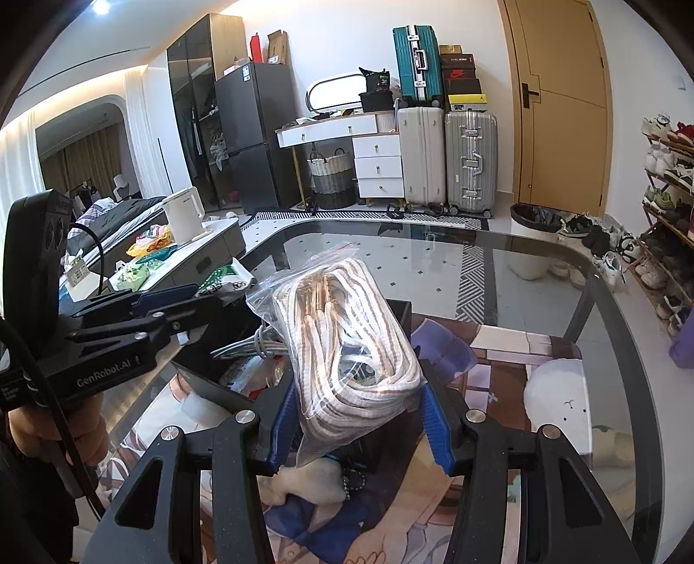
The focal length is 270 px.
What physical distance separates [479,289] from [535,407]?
0.659 ft

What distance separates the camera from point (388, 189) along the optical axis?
1804 mm

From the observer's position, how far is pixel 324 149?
82.33 inches

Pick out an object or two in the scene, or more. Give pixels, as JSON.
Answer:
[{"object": "ceiling light", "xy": [100, 6]}]

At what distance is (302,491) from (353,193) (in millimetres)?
2129

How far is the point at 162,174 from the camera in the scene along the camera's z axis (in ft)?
7.630

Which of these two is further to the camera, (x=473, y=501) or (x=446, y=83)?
(x=446, y=83)

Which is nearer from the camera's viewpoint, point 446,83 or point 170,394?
point 170,394

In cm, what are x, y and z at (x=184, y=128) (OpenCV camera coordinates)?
(-190.5, -186.4, 194.2)

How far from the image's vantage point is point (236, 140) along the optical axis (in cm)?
185.5

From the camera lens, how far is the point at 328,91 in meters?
1.715

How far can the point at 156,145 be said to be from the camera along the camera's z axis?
2.071 meters

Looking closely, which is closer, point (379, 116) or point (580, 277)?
point (580, 277)

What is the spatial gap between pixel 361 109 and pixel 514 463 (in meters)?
2.083

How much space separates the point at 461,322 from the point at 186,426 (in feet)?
1.067

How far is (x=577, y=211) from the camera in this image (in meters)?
1.652

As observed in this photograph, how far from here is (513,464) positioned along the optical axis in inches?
2.41

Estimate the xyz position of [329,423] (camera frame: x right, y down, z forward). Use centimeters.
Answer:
(-1.2, 4.9, 9.8)
